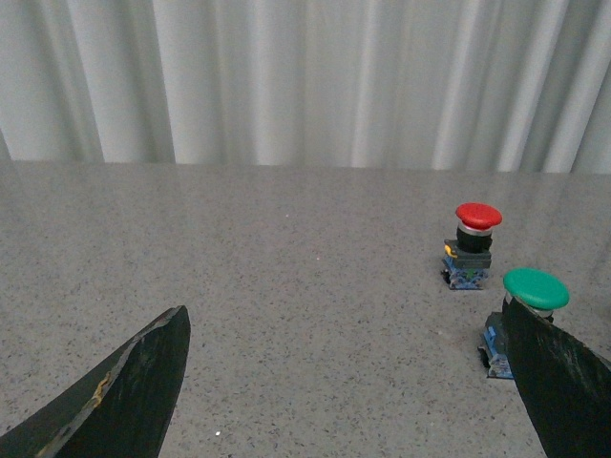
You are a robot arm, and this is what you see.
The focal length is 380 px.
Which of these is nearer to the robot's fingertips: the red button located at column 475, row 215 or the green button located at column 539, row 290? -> The green button.
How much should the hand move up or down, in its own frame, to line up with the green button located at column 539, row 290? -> 8.7 cm down.
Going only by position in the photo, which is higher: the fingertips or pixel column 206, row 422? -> The fingertips.
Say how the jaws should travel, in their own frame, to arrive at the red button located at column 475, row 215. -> 13.8 cm right / 8.3 cm down / 21.4 cm forward.
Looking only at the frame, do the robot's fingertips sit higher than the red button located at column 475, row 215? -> No.
